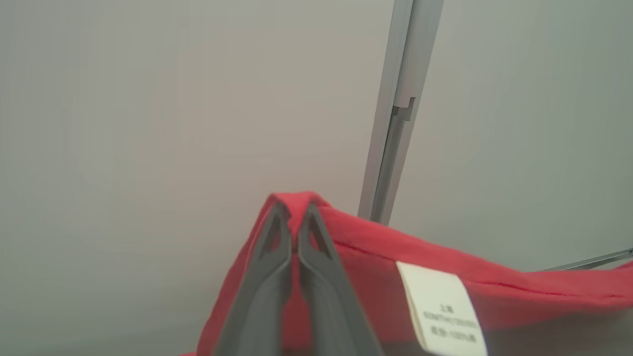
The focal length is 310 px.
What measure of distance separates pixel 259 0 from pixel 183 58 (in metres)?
0.092

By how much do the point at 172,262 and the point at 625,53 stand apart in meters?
0.768

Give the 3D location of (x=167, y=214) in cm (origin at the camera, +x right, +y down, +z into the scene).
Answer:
(-17.0, 4.3, 35.2)

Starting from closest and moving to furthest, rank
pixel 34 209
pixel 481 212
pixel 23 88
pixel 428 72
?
pixel 23 88
pixel 34 209
pixel 428 72
pixel 481 212

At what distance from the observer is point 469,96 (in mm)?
450

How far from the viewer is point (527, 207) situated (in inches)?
24.46

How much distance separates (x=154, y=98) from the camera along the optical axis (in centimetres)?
29.4

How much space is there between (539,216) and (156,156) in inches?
27.68

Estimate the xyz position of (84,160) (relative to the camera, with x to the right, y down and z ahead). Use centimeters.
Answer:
(-22.8, -1.6, 29.3)

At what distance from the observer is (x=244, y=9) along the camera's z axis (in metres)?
0.290

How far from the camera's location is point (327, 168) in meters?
0.411

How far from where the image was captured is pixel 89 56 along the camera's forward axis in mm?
258

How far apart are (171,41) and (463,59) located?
1.172 feet

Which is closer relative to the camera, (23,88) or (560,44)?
(23,88)

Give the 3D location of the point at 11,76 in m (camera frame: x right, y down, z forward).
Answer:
(-0.258, -0.086, 0.241)

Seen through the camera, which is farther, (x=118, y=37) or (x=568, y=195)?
(x=568, y=195)

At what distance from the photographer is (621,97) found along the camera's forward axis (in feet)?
1.847

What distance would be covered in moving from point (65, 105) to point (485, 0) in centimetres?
48.1

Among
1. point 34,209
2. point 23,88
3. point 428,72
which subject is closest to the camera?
point 23,88

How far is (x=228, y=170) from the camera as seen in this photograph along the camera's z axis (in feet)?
1.175

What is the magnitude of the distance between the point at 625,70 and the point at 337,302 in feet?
2.406

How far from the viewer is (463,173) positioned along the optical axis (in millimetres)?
519

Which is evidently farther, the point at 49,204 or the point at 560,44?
the point at 560,44
